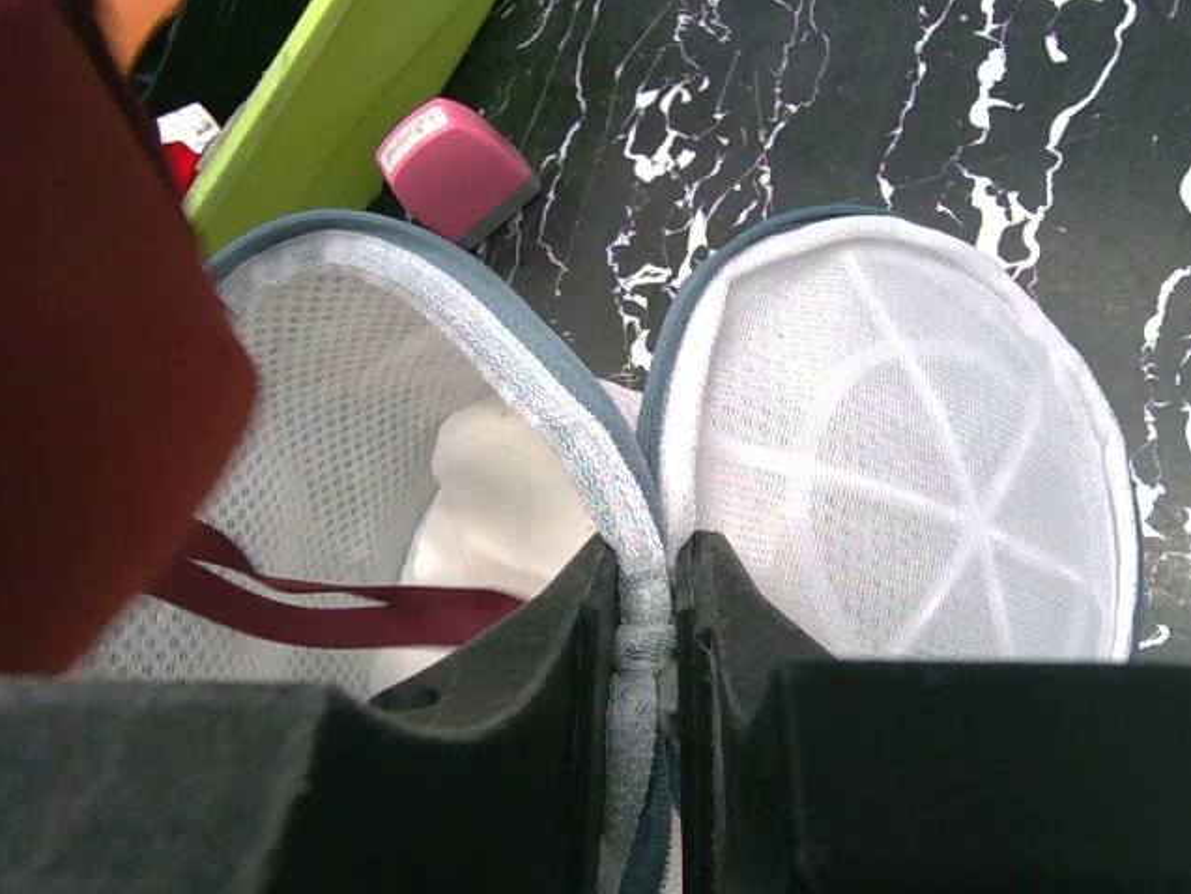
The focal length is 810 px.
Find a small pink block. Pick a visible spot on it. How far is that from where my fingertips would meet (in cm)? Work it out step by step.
Where the fingertips would meet: at (651, 547), depth ≈ 14.9 cm
Small pink block: at (455, 173), depth ≈ 29.5 cm
Ahead = object depth − fingertip depth = 29.5 − 14.9 = 14.6 cm
Right of the fingertips ≈ -8.0 cm
Down from the fingertips ≈ -11.9 cm
Straight-line distance = √(ahead² + right² + down²) = √(14.6² + (-8.0)² + (-11.9)²) = 20.5 cm
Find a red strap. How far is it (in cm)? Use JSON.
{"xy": [423, 614], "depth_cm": 22.5}
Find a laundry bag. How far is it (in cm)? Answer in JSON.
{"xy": [879, 434], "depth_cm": 17.6}
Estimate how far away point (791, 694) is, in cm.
3.4
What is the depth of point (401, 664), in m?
0.222
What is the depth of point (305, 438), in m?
0.206
